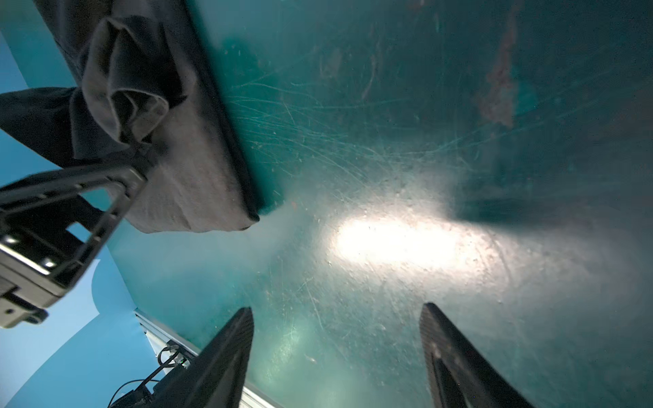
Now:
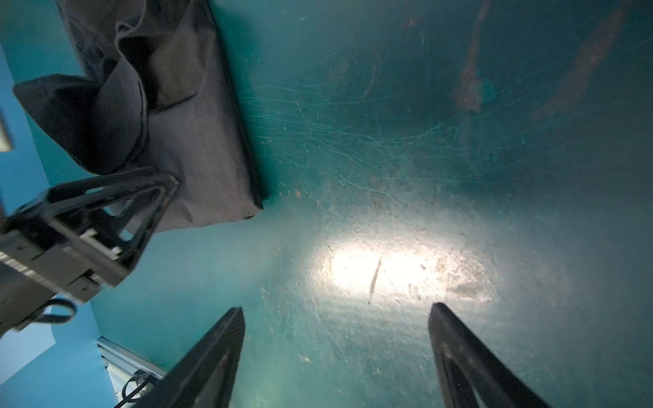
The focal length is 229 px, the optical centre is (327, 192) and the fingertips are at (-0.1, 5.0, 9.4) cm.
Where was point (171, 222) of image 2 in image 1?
[170, 226]
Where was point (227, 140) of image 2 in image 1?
[212, 151]
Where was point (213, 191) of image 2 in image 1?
[206, 202]
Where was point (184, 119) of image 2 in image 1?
[166, 127]
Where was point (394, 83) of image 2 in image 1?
[399, 83]
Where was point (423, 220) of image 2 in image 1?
[435, 243]
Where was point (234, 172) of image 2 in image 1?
[224, 185]
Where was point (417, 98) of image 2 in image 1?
[428, 104]
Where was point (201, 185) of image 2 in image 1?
[193, 196]
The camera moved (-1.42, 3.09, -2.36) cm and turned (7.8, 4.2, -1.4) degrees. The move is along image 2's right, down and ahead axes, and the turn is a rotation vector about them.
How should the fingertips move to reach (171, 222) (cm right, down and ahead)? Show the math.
Match in image 1: (170, 226)
Lens distortion: small
With the camera's turn undone = (170, 226) rotated by (-7.8, -4.2, 1.4) degrees = (137, 257)
Parallax in y = 257 - 222 = 35 px
Pixels from centre = 257 - 192 = 65 px
Depth = (focal length × move down - pixels from centre × move ahead) / parallax = (229 × 3.09 - 65 × (-2.36)) / 35 = (707.61 - (-153.4)) / 35 = 861.01 / 35 = 24.6 cm
Right of the camera = (x - centre x) × depth / focal length = (171 - 327) × 24.6 / 229 = -16.8 cm
Down from the camera = (y - centre y) × depth / focal length = (222 - 192) × 24.6 / 229 = 3.2 cm
Offset = (right, down, depth) - fingertips = (-16.8, 3.2, 24.6) - (-0.1, 5.0, 9.4) = (-16.7, -1.8, 15.2) cm
Would the fingertips close on that exact spot? no
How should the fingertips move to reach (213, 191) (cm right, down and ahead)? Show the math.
Match in image 1: (206, 202)
Lens distortion: small
With the camera's turn undone = (206, 202) rotated by (-7.8, -4.2, 1.4) degrees = (181, 231)
Parallax in y = 231 - 191 = 40 px
Pixels from centre = 231 - 192 = 39 px
Depth = (focal length × move down - pixels from centre × move ahead) / parallax = (229 × 3.09 - 39 × (-2.36)) / 40 = (707.61 - (-92.04)) / 40 = 799.65 / 40 = 20.0 cm
Right of the camera = (x - centre x) × depth / focal length = (213 - 327) × 20.0 / 229 = -10.0 cm
Down from the camera = (y - centre y) × depth / focal length = (191 - 192) × 20.0 / 229 = -0.1 cm
Offset = (right, down, depth) - fingertips = (-10.0, -0.1, 20.0) - (-0.1, 5.0, 9.4) = (-9.9, -5.1, 10.6) cm
Would the fingertips close on that exact spot? no
